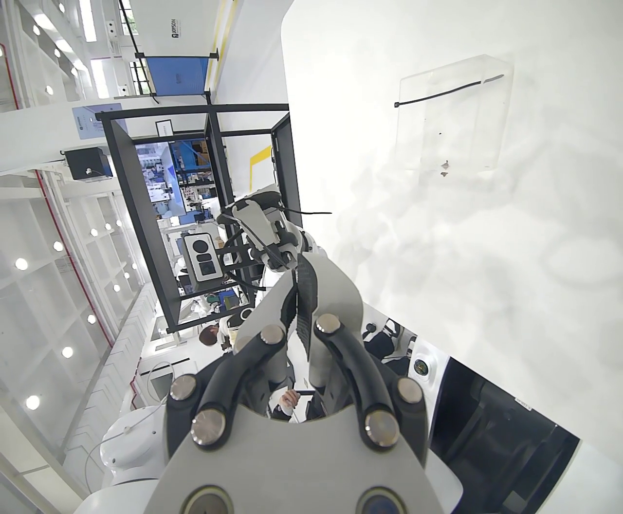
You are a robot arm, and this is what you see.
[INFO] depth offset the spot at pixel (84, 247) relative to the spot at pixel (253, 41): 1.73 m
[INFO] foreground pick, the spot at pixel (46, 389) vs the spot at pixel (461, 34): The spot at pixel (461, 34)
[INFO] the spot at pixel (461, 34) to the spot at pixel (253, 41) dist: 2.53 m
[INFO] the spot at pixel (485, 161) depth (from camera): 0.22 m
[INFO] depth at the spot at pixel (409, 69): 0.27 m
